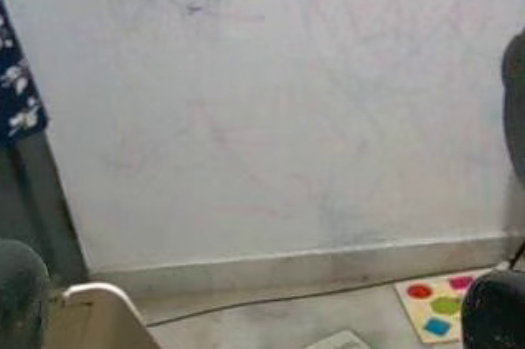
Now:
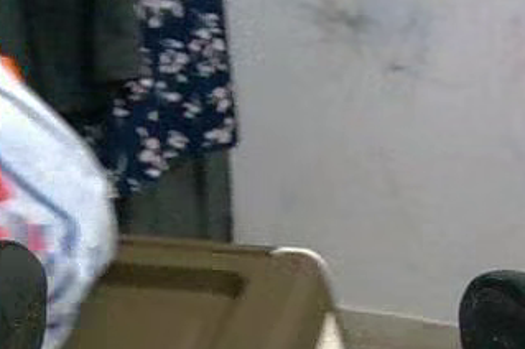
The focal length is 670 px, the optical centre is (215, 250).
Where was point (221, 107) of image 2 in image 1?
[19, 88]
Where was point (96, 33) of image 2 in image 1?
out of view
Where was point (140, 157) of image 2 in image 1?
out of view
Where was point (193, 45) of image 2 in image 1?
out of view
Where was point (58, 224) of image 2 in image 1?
out of view
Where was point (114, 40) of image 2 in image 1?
out of view
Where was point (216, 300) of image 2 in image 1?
out of view
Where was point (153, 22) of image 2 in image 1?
out of view
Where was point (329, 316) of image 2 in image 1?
out of view
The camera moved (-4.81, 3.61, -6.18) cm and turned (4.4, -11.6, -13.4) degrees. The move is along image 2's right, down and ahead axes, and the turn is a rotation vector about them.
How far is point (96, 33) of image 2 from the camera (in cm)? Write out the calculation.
Match in image 1: out of view, so can't triangulate
Depth ≈ 78.3 cm
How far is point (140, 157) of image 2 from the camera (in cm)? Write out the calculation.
Match in image 1: out of view, so can't triangulate
Depth ≈ 96.4 cm
